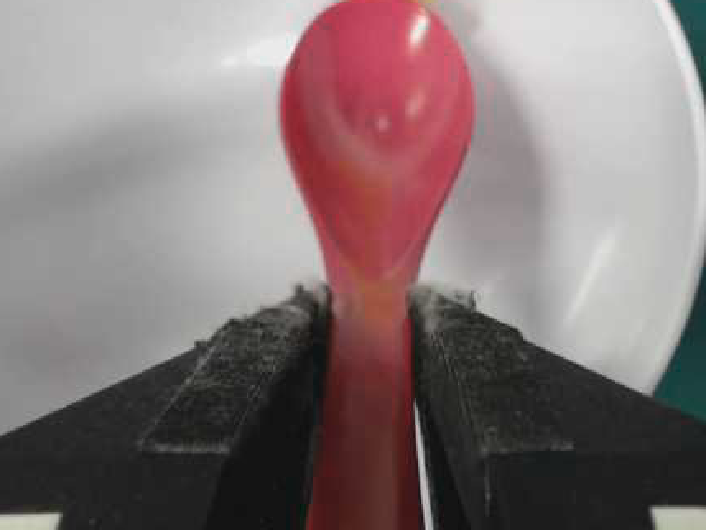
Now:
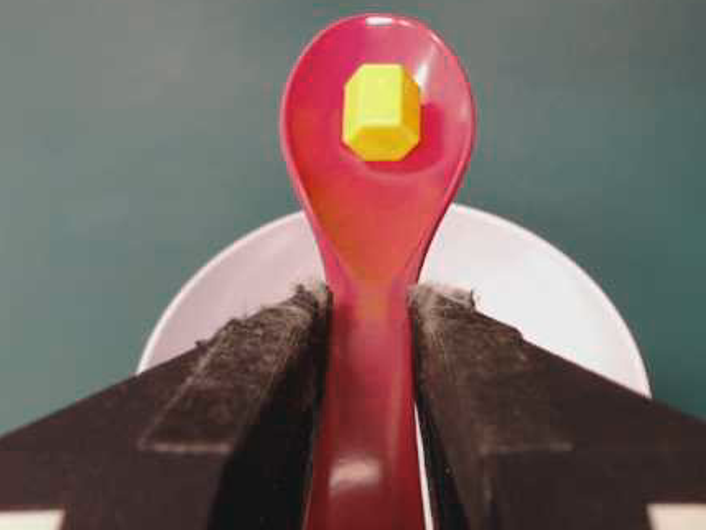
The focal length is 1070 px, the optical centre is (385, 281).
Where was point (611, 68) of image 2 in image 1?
out of view
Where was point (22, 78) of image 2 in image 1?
out of view
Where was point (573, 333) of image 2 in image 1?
[575, 5]
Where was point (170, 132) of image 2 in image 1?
out of view
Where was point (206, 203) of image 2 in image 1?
out of view
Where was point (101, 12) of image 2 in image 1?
out of view
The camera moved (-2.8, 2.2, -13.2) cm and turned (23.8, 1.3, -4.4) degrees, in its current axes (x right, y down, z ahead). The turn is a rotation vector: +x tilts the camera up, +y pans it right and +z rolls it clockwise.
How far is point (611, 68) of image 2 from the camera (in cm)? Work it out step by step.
Same point in image 1: out of view, so can't triangulate
Estimated depth ≈ 50.4 cm
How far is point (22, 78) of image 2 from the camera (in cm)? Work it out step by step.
Same point in image 1: out of view, so can't triangulate
Estimated depth ≈ 50.3 cm
